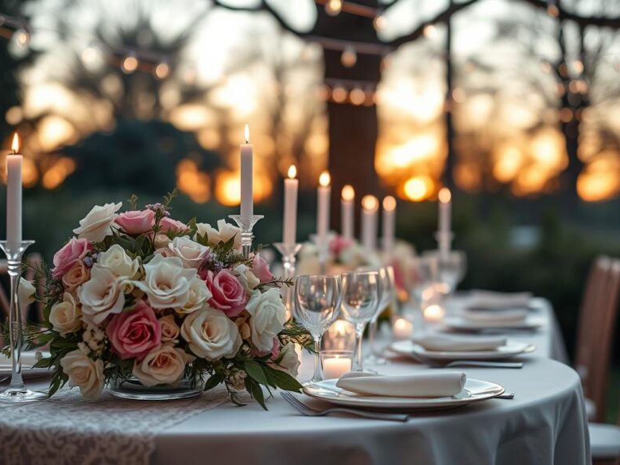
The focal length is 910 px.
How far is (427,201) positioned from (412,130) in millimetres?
641

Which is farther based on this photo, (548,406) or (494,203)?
(494,203)

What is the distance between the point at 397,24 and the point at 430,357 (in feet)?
16.5

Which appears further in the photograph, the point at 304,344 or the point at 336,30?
the point at 336,30

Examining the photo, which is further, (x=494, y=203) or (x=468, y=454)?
(x=494, y=203)

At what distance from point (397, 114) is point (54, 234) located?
2713 millimetres

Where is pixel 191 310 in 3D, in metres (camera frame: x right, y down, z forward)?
(-0.19, 0.13, 1.49)

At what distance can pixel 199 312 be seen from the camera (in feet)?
4.94

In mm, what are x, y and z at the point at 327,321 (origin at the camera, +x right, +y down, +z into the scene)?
(32, 161, 1648)

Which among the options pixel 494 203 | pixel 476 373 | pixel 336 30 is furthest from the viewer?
pixel 494 203

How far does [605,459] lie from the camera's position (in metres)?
2.70

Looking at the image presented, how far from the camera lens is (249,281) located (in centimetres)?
161

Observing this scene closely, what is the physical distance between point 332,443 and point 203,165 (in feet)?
19.9

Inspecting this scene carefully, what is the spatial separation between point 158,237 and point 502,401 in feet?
2.21

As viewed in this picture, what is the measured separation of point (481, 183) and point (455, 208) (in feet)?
1.07

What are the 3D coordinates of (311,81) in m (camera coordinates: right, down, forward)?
(0.02, -1.18, 7.08)

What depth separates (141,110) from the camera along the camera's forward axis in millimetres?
7364

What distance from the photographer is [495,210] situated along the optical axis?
6710 mm

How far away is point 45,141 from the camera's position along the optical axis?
6683mm

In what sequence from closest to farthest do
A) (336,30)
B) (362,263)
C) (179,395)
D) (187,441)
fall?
1. (187,441)
2. (179,395)
3. (362,263)
4. (336,30)

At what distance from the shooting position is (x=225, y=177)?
7.28 metres

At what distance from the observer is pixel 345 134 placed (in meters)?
5.26

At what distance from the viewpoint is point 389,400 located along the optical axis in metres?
1.48
